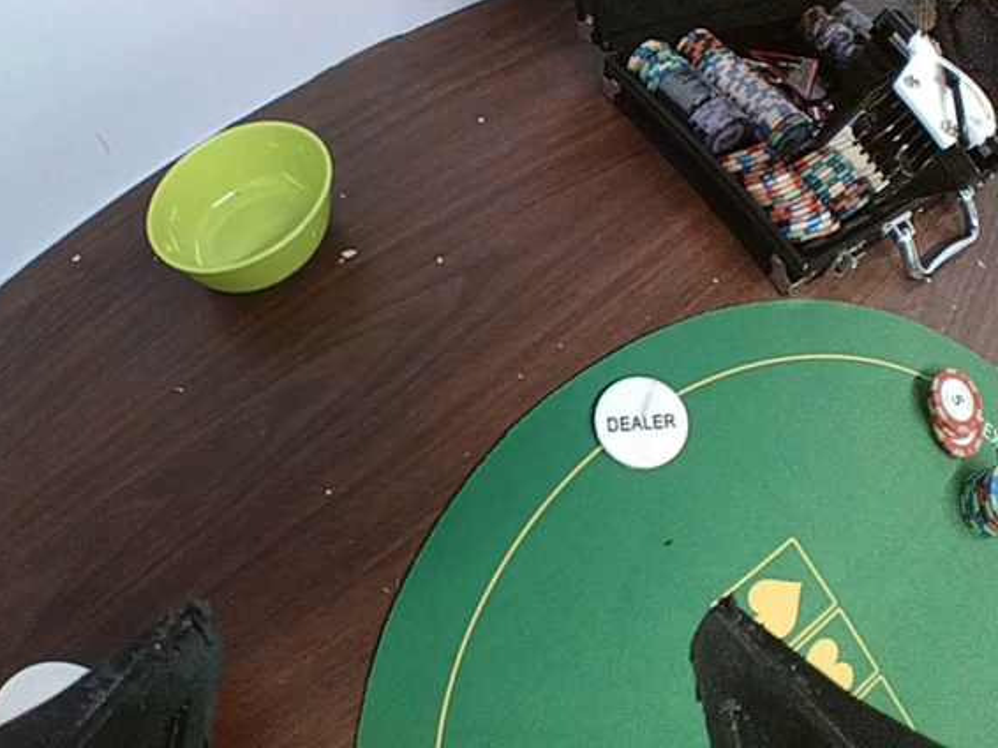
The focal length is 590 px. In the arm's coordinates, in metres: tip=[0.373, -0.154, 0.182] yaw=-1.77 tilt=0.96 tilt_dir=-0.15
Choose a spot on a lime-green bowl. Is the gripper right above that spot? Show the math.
Lime-green bowl: at (240, 210)
Spot straight below the gripper: (489, 648)
Error right in the picture ~ -0.151 m
Error up in the picture ~ 0.246 m
Picture right, in the arm's axes = (cos(yaw), sin(yaw)) = (cos(-1.77), sin(-1.77)) = (-0.198, -0.980)
Picture up, in the arm's axes = (-sin(yaw), cos(yaw)) = (0.980, -0.198)
Move = error right * picture right + error up * picture up = -0.151 * (-0.198, -0.980) + 0.246 * (0.980, -0.198) = (0.271, 0.099) m
Target = tip + move = (0.373, -0.154) + (0.271, 0.099) = (0.644, -0.055) m
Length of the move = sqrt(0.271**2 + 0.099**2) = 0.289 m
Lined up (within 0.02 m)? 0.289 >= 0.02, so no
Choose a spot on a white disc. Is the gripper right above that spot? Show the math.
White disc: at (639, 411)
Spot straight below the gripper: (489, 648)
Error right in the picture ~ 0.076 m
Error up in the picture ~ 0.109 m
Picture right, in the arm's axes = (cos(yaw), sin(yaw)) = (cos(-1.77), sin(-1.77)) = (-0.198, -0.980)
Picture up, in the arm's axes = (-sin(yaw), cos(yaw)) = (0.980, -0.198)
Move = error right * picture right + error up * picture up = 0.076 * (-0.198, -0.980) + 0.109 * (0.980, -0.198) = (0.092, -0.096) m
Target = tip + move = (0.373, -0.154) + (0.092, -0.096) = (0.465, -0.250) m
Length of the move = sqrt(0.092**2 + (-0.096)**2) = 0.133 m
Lined up (within 0.02 m)? 0.133 >= 0.02, so no
